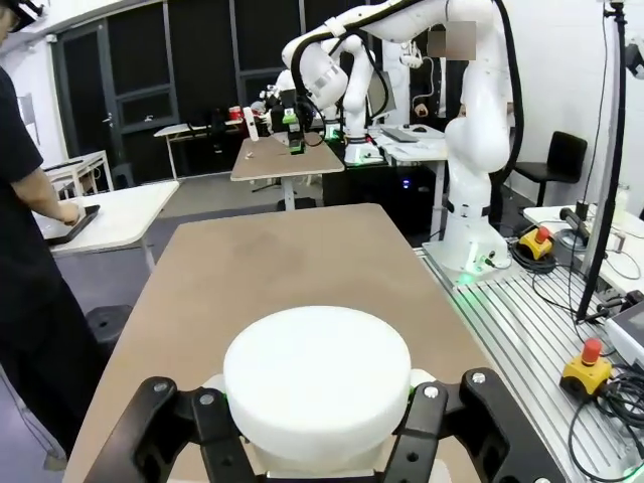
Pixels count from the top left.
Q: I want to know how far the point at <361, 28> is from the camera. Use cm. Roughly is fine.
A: Roughly 73 centimetres.
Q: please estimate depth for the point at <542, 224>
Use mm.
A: Roughly 1052 millimetres.
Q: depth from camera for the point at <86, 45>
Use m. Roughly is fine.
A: Roughly 3.51 metres.
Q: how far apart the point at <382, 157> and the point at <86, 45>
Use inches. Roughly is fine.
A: Roughly 168 inches.
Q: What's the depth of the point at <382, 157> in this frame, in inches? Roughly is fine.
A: Roughly 81 inches.
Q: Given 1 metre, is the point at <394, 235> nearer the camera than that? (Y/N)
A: Y.
